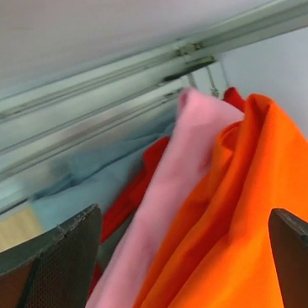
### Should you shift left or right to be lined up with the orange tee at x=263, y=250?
Easy: right.

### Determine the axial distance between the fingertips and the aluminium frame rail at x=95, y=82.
About 8.0 inches.

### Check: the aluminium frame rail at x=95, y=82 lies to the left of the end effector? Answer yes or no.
Yes

